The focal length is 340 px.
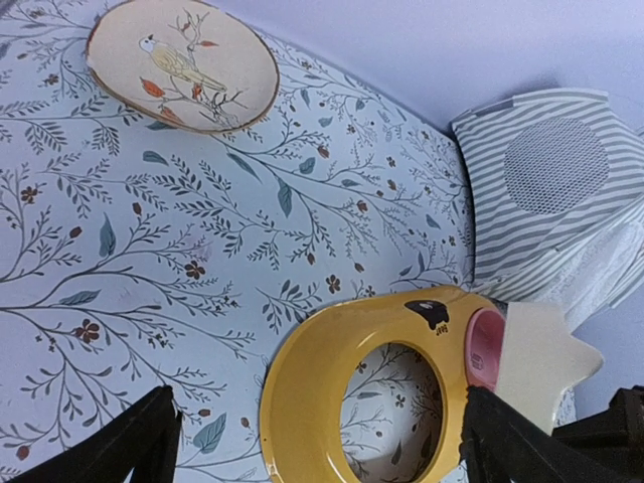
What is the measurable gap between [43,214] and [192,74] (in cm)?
18.9

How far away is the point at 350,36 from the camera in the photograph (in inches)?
17.43

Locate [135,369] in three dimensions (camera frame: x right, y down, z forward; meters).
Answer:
(-0.119, 0.086, 0.190)

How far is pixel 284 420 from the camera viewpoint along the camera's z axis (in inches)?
8.67

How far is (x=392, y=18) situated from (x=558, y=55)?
1.043 ft

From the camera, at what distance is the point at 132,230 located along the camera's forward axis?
223mm

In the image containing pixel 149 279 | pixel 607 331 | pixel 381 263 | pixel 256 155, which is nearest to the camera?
pixel 149 279

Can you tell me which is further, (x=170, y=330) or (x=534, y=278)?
(x=534, y=278)

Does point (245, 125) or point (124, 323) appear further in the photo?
point (245, 125)

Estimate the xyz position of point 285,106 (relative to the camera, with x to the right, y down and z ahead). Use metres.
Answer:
(-0.038, -0.147, 0.366)

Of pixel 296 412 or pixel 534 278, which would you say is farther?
pixel 534 278

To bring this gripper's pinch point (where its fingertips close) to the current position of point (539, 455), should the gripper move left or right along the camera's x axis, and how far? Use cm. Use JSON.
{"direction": "right", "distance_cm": 4.8}

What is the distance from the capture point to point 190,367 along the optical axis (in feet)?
0.695

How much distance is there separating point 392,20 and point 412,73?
0.112 m

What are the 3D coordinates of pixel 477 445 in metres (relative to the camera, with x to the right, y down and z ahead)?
(0.047, 0.062, 0.082)

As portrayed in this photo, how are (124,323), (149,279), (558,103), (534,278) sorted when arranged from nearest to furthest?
1. (124,323)
2. (149,279)
3. (534,278)
4. (558,103)

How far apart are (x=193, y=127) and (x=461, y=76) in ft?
1.526

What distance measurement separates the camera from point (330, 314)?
28.3cm

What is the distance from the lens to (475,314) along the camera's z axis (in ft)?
1.142

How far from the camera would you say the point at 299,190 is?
1.083 feet

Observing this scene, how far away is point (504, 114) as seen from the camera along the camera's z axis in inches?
20.92

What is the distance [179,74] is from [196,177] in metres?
0.109

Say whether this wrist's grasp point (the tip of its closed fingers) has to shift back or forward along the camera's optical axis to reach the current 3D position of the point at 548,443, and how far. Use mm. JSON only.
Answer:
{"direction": "back", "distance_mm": 37}

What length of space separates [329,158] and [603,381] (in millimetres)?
823

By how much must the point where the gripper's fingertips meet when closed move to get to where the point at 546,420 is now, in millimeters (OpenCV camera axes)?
(123, 47, 46)

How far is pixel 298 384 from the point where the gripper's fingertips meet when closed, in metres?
0.147

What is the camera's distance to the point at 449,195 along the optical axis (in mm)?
510
